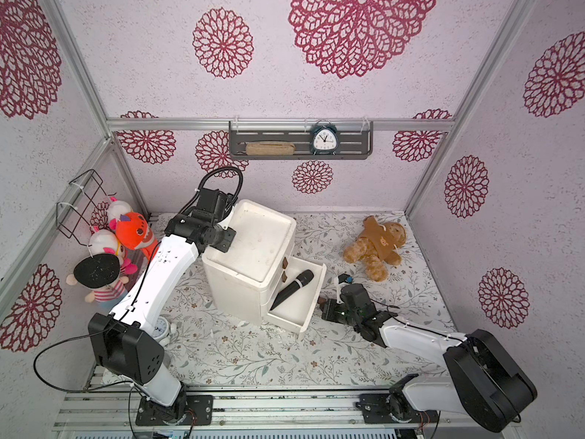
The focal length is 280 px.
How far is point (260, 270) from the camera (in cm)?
76.2
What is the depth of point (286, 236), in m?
0.837
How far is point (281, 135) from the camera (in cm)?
95.7
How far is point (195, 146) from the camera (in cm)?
103.3
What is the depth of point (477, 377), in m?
0.433
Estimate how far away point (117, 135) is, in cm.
98.9
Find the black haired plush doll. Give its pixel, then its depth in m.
(99, 272), 0.780 m
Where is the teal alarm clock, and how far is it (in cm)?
(324, 138), 91.5 cm
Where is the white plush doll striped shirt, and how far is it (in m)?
(100, 241), 0.870 m
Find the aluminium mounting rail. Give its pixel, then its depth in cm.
(73, 411), 76.6 cm
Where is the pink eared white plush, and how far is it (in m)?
(116, 208), 0.967 m
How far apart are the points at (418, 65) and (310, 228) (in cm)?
65.2
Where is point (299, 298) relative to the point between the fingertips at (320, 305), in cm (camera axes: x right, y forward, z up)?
-6.0, 6.5, 1.1
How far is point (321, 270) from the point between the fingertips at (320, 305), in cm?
12.3
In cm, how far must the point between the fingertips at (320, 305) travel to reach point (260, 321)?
20.2
